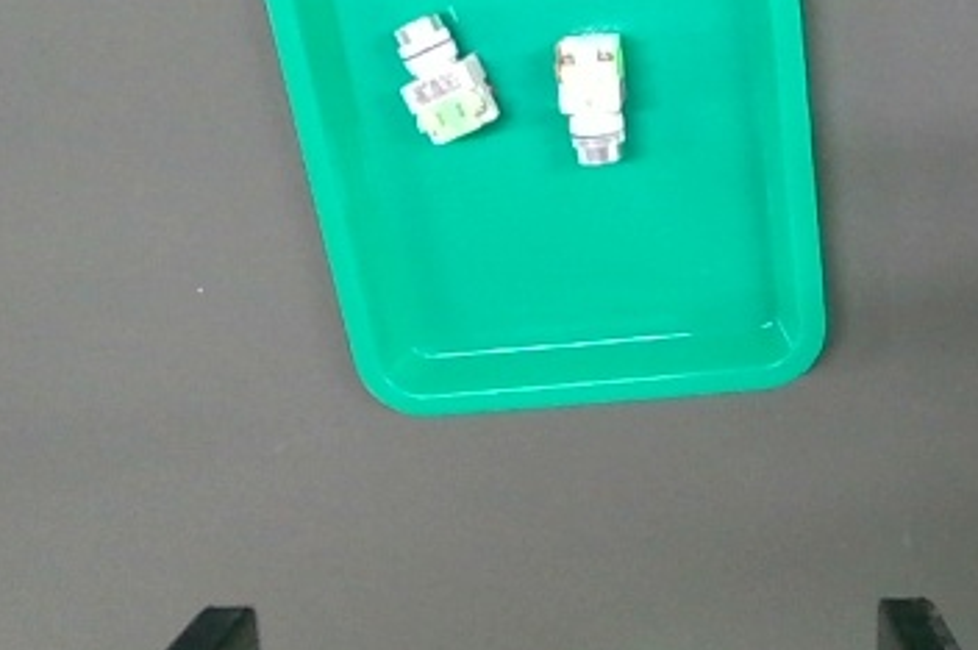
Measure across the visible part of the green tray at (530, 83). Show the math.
Actual span: about 26.2 cm
Edges: (293, 113), (800, 49)
Span in the image = sqrt((800 - 293)^2 + (113 - 49)^2) = 511 px
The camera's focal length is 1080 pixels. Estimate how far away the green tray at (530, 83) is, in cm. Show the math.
Depth = focal length * actual span / span in the image = 1080 * 26.2 / 511 = 55.4 cm
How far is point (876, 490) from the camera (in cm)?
63.9
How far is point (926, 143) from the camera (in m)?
0.564
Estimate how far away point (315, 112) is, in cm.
55.9
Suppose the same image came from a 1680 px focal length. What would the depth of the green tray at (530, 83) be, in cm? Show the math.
Depth = focal length * actual span / span in the image = 1680 * 26.2 / 511 = 86.1 cm
